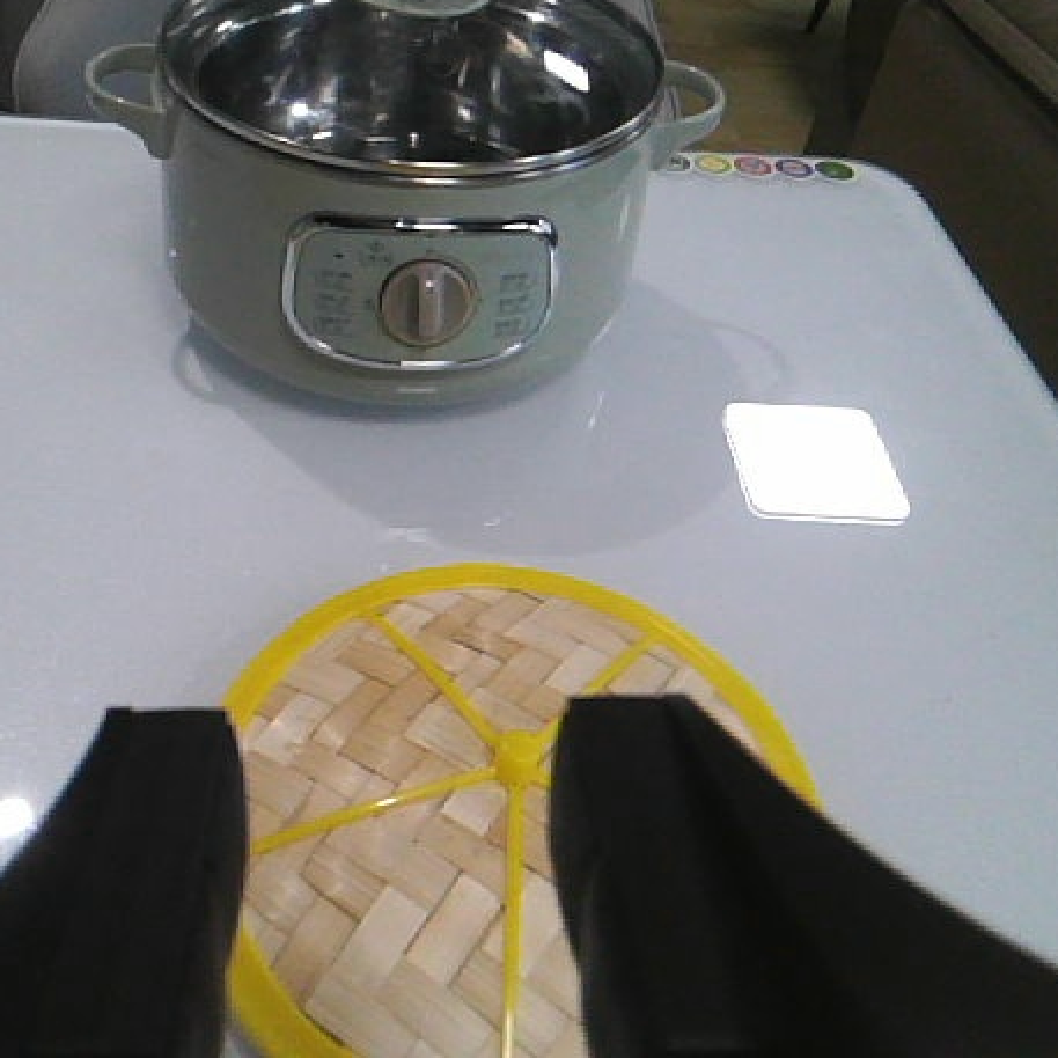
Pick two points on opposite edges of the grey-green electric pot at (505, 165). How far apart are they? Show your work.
True size ~ 24.8 cm
Opposite edges: (161, 37), (625, 289)
Size in the image = sqrt((625 - 161)**2 + (289 - 37)**2) = 528 px
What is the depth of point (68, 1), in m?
0.81
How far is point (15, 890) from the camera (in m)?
0.09
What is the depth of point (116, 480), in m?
0.52
